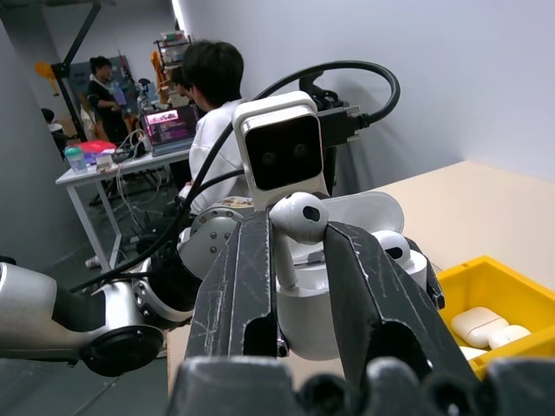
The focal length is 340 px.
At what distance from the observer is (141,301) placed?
11.53 inches

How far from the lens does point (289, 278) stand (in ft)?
0.370

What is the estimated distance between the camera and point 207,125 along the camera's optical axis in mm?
1130

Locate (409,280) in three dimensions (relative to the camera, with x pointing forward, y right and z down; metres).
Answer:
(0.068, 0.027, 0.015)

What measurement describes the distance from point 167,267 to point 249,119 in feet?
0.537

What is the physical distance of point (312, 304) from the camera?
0.115 metres

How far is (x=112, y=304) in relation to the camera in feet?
0.964

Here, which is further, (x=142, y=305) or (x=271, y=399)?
(x=142, y=305)

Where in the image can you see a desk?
[113, 169]

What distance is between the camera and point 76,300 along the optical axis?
11.06 inches

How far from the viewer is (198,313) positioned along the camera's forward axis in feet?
0.200

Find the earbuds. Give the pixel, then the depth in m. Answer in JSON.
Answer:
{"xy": [295, 223], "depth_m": 0.096}

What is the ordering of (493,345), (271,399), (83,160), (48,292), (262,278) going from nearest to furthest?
(271,399), (262,278), (48,292), (493,345), (83,160)

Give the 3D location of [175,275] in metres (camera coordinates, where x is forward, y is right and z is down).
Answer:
(0.281, -0.081, 0.056)

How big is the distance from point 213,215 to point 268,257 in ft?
0.678

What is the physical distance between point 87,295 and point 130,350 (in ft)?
0.203

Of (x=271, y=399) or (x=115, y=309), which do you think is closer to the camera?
(x=271, y=399)

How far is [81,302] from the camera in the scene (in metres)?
0.285

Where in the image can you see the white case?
(307, 322)

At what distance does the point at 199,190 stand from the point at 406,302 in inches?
8.34
